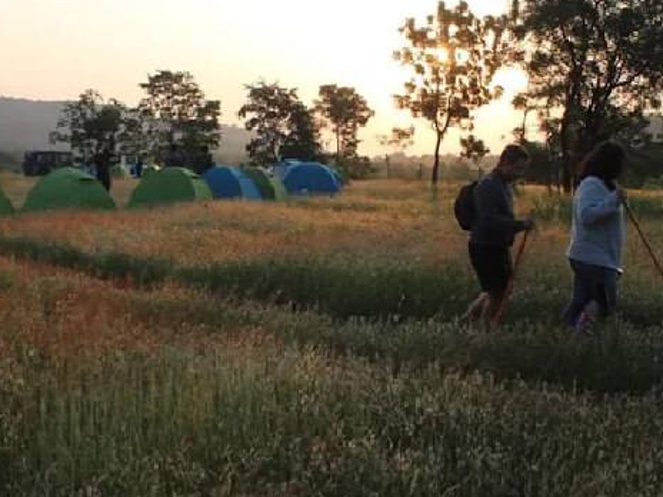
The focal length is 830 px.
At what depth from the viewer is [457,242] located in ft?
48.5

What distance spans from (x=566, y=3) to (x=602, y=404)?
2138 centimetres

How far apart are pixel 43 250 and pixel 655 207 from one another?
16904 mm

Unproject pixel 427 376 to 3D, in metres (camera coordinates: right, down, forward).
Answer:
(0.62, 0.82, 5.32)

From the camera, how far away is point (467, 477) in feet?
11.9

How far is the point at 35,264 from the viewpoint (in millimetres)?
12359

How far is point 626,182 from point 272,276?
1855 inches

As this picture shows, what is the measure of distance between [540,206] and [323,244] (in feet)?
35.3

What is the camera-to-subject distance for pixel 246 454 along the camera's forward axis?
12.4ft

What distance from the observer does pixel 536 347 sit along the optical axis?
6847 mm

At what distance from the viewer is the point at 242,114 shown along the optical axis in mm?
71289

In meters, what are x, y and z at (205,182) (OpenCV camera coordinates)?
(-4.17, -2.20, 27.43)

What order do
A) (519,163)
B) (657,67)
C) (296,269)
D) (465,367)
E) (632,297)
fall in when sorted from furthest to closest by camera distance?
(657,67)
(296,269)
(632,297)
(519,163)
(465,367)

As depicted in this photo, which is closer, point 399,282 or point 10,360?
point 10,360

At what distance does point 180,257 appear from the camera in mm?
12519

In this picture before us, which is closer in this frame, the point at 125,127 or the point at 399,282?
the point at 399,282

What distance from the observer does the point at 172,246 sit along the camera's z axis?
13.8 metres

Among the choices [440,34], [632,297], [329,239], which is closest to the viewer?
[632,297]

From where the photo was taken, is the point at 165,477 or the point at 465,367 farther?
the point at 465,367

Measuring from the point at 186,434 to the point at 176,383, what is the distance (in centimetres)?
69

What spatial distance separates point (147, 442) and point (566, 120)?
84.4 ft

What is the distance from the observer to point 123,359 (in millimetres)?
5399

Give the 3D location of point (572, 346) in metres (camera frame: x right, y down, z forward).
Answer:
(1.96, 0.80, 6.74)
